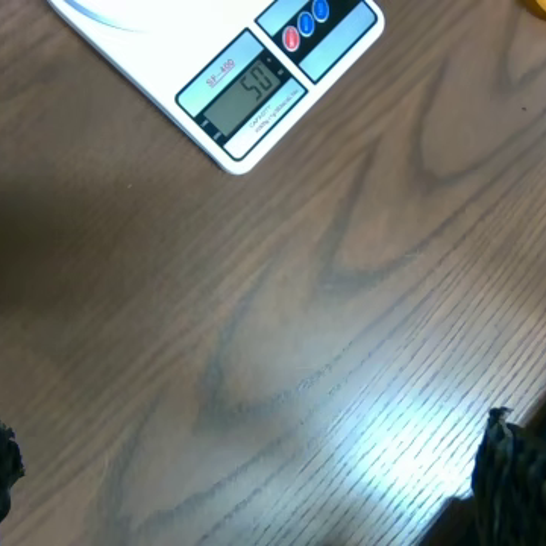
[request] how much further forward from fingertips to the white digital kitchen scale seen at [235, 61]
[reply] 262 mm
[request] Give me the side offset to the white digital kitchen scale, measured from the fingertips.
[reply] left: 9 mm
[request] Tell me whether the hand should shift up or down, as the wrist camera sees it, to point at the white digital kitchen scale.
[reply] up
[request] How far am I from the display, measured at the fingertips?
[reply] 257 mm
